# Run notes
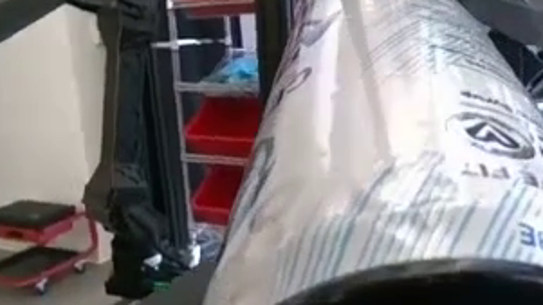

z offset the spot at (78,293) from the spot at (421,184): 9.8 ft.
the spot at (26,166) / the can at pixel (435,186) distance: 11.4 ft.
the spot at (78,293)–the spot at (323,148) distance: 10.6 ft.
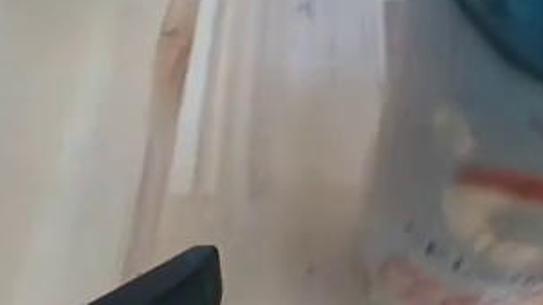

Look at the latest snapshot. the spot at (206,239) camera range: 0.7 ft.
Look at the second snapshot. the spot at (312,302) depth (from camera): 0.7 ft.
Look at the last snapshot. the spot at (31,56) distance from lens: 0.9 ft.
